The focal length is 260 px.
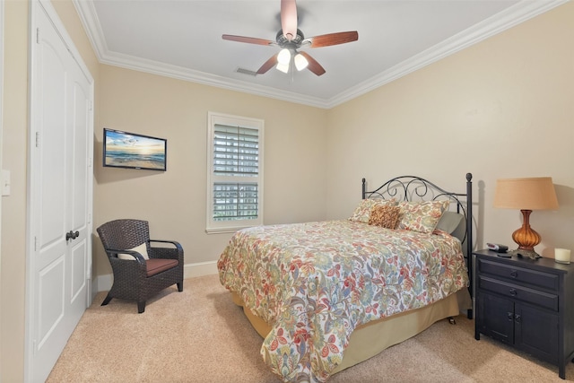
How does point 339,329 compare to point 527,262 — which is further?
point 527,262

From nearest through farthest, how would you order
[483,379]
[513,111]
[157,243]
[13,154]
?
[13,154] → [483,379] → [513,111] → [157,243]

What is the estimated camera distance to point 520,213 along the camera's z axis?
2439mm

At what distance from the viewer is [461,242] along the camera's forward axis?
2.87m

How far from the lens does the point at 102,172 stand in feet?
10.7

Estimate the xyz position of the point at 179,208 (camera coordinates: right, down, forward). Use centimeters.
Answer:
(-156, 25, 378)

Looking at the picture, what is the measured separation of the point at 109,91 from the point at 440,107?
415 cm

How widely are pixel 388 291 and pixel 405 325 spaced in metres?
0.48

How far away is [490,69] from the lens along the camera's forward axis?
105 inches

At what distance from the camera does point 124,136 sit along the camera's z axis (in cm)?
324

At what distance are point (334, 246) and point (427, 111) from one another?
234 centimetres

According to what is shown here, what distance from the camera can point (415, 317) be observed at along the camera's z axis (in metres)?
2.28

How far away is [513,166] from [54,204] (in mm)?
3932

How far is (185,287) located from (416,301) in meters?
2.77

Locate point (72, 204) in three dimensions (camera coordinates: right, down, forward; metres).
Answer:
(-1.88, 0.12, 2.27)

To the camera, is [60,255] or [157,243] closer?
[60,255]

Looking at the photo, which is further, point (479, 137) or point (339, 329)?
point (479, 137)

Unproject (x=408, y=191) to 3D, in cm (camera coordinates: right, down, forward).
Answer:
(166, 0, 355)

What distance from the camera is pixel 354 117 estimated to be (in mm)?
4414

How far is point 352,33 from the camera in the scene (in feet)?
7.18

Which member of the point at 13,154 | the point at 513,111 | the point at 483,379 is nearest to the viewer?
the point at 13,154

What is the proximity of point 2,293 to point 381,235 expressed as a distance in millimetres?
2628

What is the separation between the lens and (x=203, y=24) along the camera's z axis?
8.84 ft
